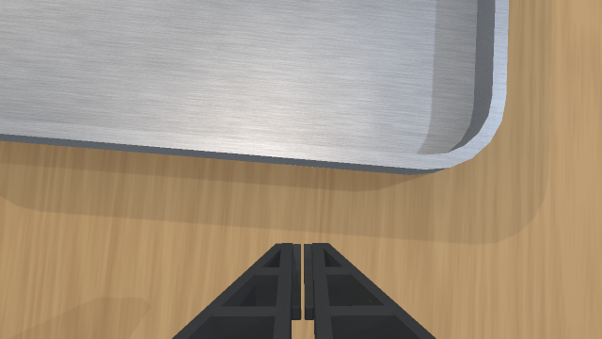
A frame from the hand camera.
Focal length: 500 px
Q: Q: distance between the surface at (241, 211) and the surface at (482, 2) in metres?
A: 0.128 m
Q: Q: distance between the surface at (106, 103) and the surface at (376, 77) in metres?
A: 0.106 m
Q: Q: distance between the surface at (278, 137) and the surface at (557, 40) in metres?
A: 0.125 m
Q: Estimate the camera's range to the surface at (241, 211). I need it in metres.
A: 0.195 m
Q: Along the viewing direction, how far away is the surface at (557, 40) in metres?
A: 0.212 m
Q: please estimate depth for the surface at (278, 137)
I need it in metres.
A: 0.196 m
